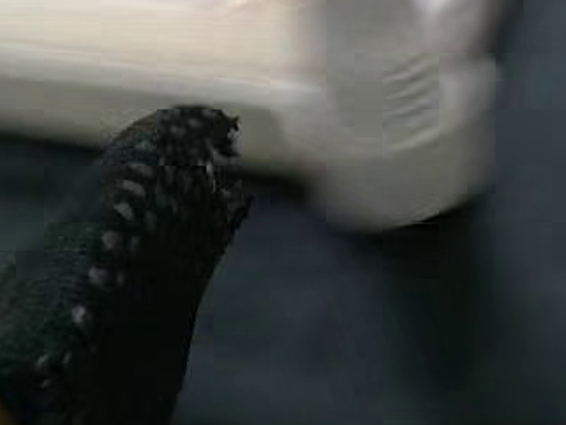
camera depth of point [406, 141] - 180 mm
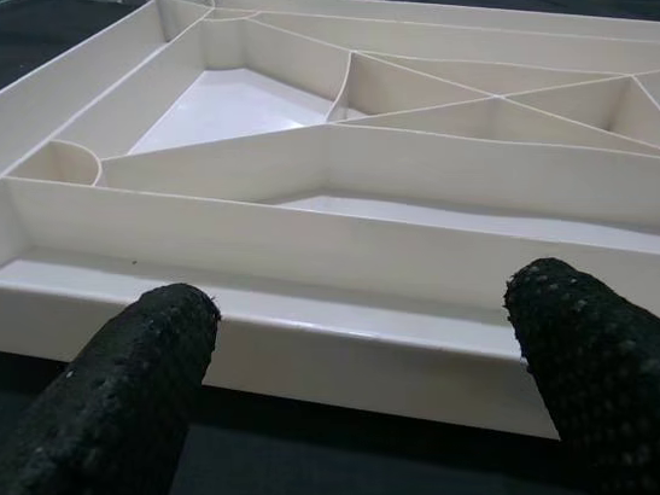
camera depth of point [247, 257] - 181 mm
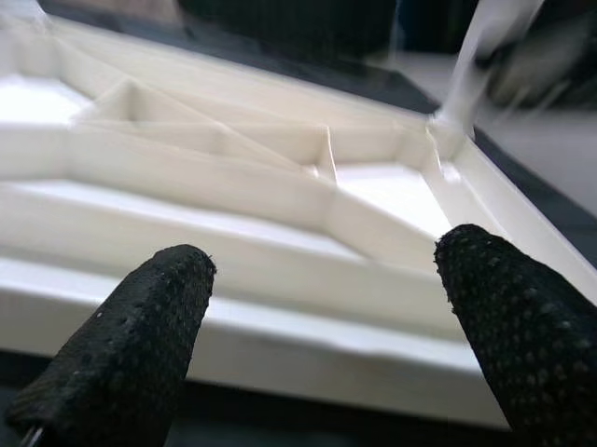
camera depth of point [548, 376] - 62 mm
